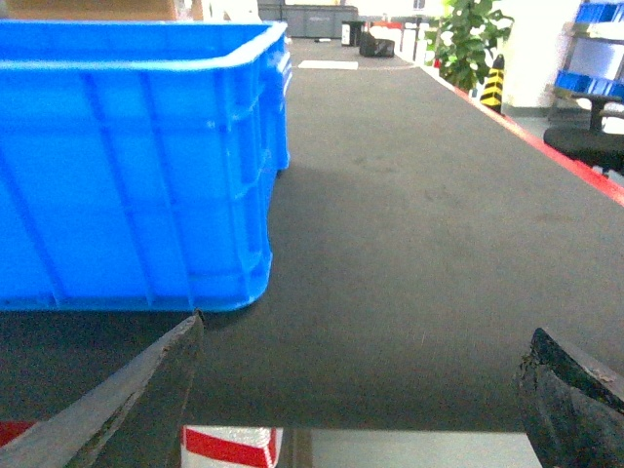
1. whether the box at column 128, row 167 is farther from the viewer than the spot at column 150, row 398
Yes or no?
yes
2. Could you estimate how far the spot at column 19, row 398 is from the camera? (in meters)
0.233 meters
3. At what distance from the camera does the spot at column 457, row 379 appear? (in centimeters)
25.2 centimeters
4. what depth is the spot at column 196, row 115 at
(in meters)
0.211 meters
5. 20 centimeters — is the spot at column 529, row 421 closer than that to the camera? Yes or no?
yes
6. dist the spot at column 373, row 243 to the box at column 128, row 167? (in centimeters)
22.3 centimeters
